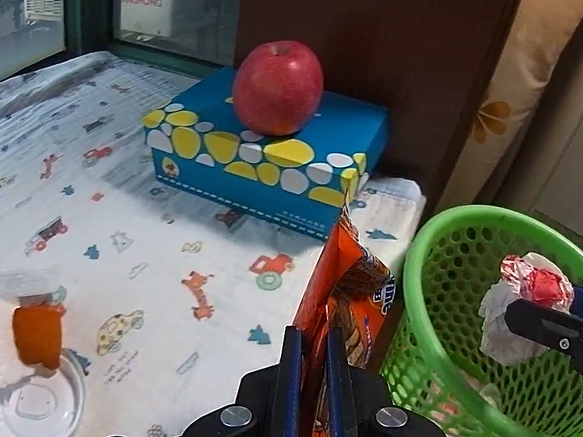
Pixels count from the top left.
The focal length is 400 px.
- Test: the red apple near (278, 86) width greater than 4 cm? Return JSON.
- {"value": true}
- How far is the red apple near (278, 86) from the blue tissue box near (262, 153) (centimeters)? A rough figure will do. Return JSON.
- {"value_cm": 6}
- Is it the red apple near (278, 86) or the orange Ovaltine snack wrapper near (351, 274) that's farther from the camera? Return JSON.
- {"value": "red apple"}
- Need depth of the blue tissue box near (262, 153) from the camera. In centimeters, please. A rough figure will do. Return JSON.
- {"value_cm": 34}
